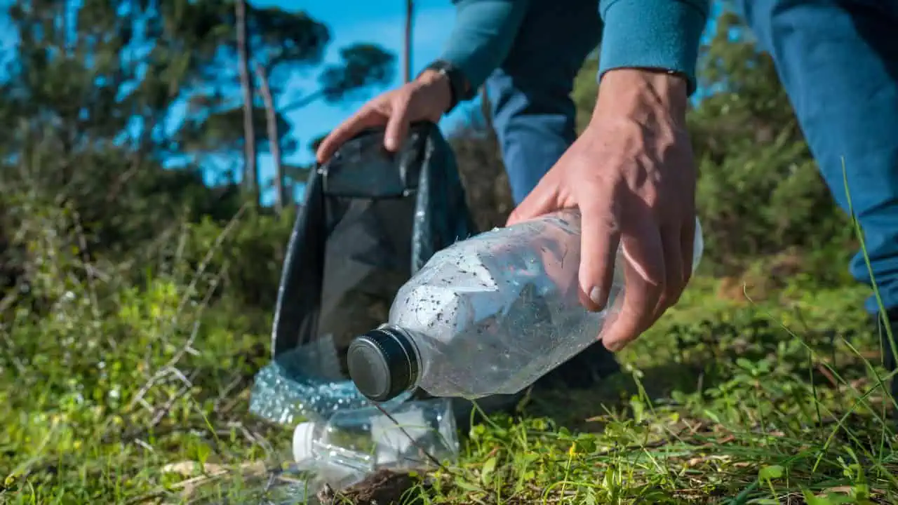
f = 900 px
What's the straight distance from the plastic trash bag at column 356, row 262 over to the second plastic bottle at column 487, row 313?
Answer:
21.1 centimeters.
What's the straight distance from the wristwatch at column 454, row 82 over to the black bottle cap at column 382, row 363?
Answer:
41.9 centimeters.
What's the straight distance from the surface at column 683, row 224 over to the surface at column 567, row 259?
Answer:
8.2 centimeters.
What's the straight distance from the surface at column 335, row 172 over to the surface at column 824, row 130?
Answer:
39.8 centimeters.
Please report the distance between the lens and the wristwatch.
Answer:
83.4 centimeters.
